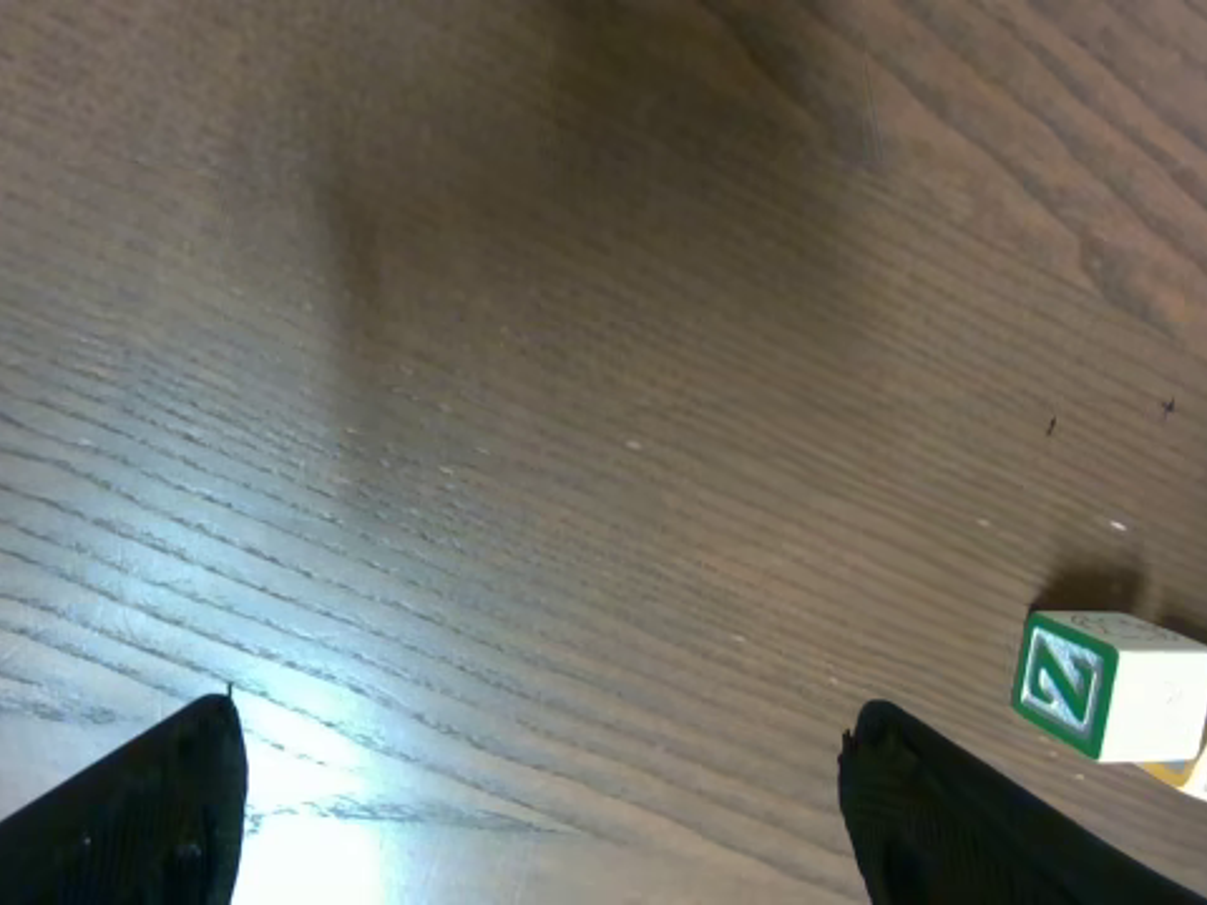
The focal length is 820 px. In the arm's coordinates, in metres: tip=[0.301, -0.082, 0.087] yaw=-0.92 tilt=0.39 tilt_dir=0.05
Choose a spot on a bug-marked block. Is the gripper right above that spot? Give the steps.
Bug-marked block: pixel (1112, 674)
Where the gripper would land: (443, 540)
Error right in the picture ≈ 0.162 m
Error up in the picture ≈ -0.033 m
Picture right, in the arm's axes = (cos(yaw), sin(yaw)) = (cos(-0.92), sin(-0.92)) = (0.606, -0.796)
Picture up, in the arm's axes = (-sin(yaw), cos(yaw)) = (0.796, 0.606)
Move = error right × picture right + error up × picture up = 0.162 × (0.606, -0.796) + (-0.033) × (0.796, 0.606) = (0.072, -0.149) m
New position = tip + move = (0.301, -0.082) + (0.072, -0.149) = (0.373, -0.231) m
Distance to move = √(0.072² + (-0.149)²) = 0.165 m
Lined up (within 0.02 m)? 0.165 ≥ 0.02, so no
